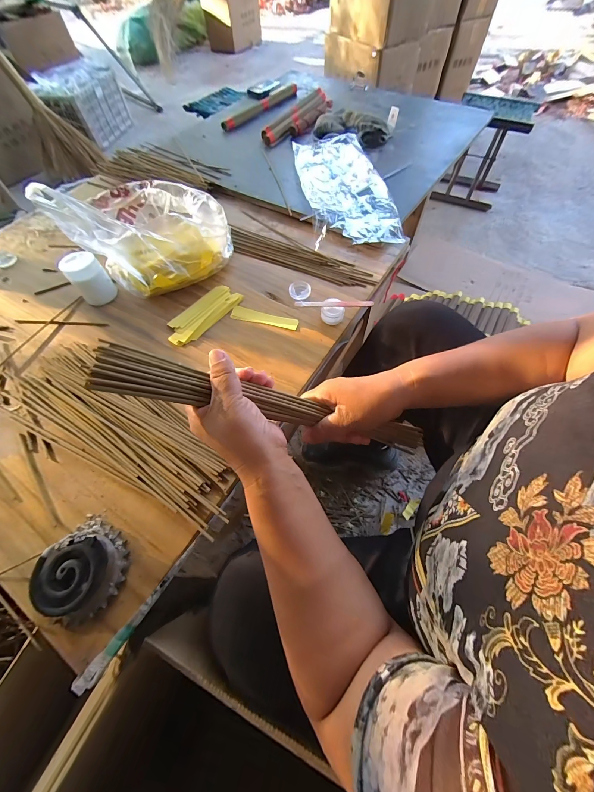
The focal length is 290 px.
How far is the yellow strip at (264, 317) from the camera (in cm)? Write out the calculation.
Edges: (231, 311), (298, 325)
Actual size ≈ 11.3 cm
Apparent size = √((298 - 231)² + (325 - 311)²) = 68 px
Depth = focal length × actual size / apparent size = 290 × 11.3 / 68 = 48.2 cm
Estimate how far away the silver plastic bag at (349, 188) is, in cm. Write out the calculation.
Edges: (293, 142), (405, 242)
Actual size ≈ 32.0 cm
Apparent size = √((405 - 293)² + (242 - 142)²) = 150 px
Depth = focal length × actual size / apparent size = 290 × 32.0 / 150 = 61.9 cm
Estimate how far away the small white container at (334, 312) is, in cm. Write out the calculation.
Edges: (332, 298), (332, 326)
Actual size ≈ 4.6 cm
Apparent size = 326 - 298 = 28 px
Depth = focal length × actual size / apparent size = 290 × 4.6 / 28 = 47.6 cm
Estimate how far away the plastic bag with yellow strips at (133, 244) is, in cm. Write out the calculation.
Edges: (36, 207), (222, 206)
Actual size ≈ 32.1 cm
Apparent size = √((222 - 36)² + (207 - 206)²) = 186 px
Depth = focal length × actual size / apparent size = 290 × 32.1 / 186 = 50.0 cm
